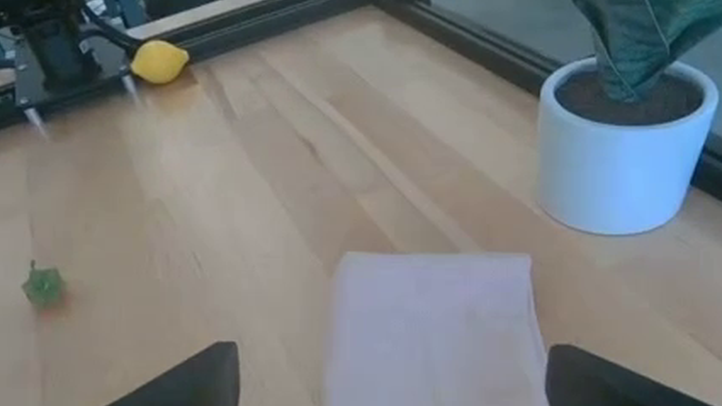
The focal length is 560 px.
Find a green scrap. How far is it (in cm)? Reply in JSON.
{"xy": [41, 286], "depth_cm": 37.8}
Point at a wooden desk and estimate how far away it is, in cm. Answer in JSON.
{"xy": [250, 169], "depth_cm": 45.8}
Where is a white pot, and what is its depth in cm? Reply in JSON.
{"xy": [626, 148], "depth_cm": 29.8}
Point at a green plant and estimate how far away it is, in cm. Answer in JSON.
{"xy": [656, 22], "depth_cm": 25.8}
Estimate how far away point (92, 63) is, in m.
0.61
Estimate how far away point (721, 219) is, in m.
0.34
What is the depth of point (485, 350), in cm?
28.5
